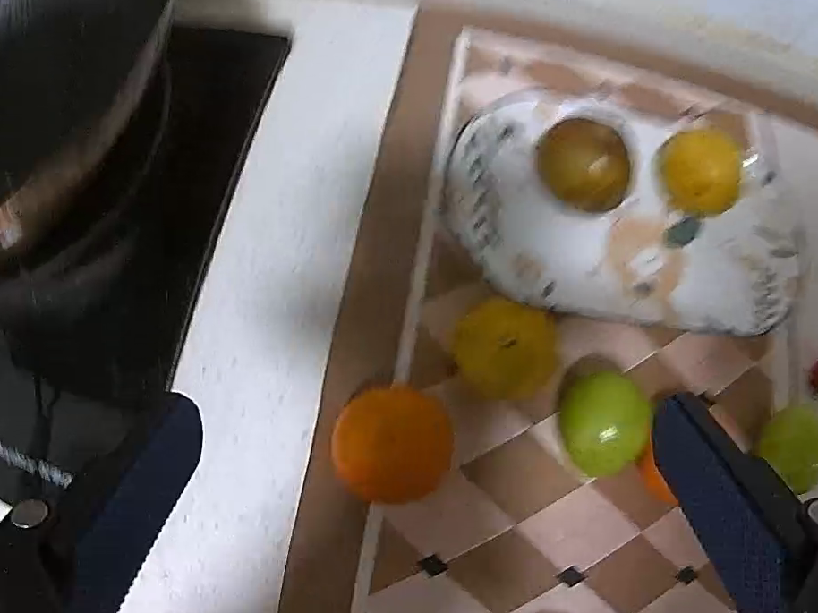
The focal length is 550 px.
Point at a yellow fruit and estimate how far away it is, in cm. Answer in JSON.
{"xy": [505, 347], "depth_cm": 27.2}
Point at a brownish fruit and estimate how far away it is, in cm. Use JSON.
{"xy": [585, 163], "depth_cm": 32.0}
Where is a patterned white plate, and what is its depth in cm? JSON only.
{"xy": [733, 272], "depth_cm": 35.4}
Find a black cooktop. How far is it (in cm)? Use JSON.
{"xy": [207, 127], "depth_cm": 36.8}
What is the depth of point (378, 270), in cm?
34.0
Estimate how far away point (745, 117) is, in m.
0.427
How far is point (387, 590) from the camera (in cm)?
26.3
